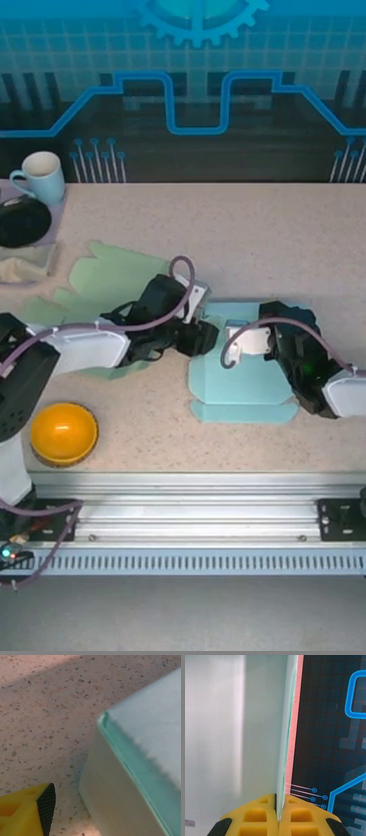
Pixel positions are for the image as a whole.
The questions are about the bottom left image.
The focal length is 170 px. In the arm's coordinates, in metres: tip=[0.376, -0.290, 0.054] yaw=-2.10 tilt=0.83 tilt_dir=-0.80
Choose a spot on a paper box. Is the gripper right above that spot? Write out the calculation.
Paper box: pixel (163, 756)
Spot straight below the gripper: (88, 792)
Offset right in the image ≈ 0.008 m
Offset up in the image ≈ 0.013 m
Image right, in the arm's axes = (cos(yaw), sin(yaw)) = (cos(-2.10), sin(-2.10)) = (-0.505, -0.863)
Image up, in the arm's axes = (-sin(yaw), cos(yaw)) = (0.863, -0.505)
Move = offset right · image right + offset up · image up = 0.008 · (-0.505, -0.863) + 0.013 · (0.863, -0.505) = (0.007, -0.013) m
Target = tip + move = (0.376, -0.290) + (0.007, -0.013) = (0.383, -0.303) m
Length of the move = √(0.007² + (-0.013)²) = 0.015 m
Lined up (within 0.02 m)? 0.015 < 0.02, so yes
